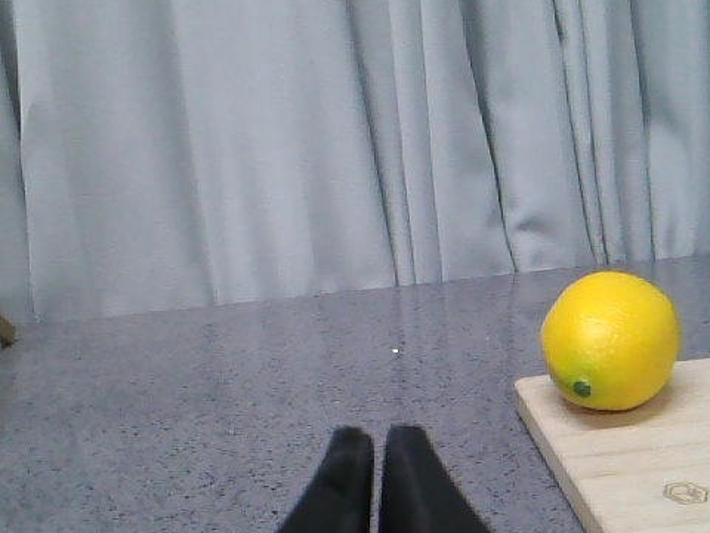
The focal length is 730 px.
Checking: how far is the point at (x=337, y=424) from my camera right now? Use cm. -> About 44.0 centimeters
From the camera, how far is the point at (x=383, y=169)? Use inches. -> About 29.2 inches
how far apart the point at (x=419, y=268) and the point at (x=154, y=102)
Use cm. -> About 30.9 centimeters
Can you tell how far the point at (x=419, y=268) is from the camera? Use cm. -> About 74.9 centimeters
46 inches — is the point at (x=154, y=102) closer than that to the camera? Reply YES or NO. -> YES
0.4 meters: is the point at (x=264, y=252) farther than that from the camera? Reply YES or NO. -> YES
